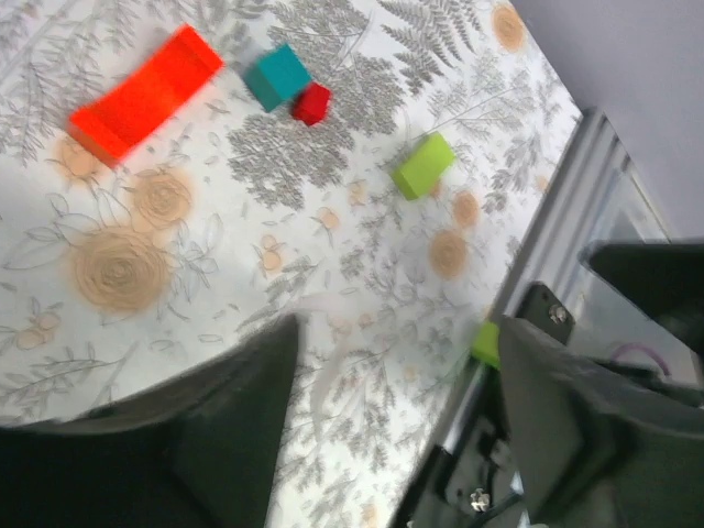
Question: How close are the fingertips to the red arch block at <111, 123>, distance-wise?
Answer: I'd put it at 174 millimeters.

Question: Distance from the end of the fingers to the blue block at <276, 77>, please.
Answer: About 183 millimeters.

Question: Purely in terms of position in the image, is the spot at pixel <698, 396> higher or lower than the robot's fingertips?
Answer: In the image, the spot at pixel <698, 396> appears lower than the robot's fingertips.

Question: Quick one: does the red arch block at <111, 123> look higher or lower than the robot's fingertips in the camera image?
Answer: In the camera image, the red arch block at <111, 123> appears higher than the robot's fingertips.

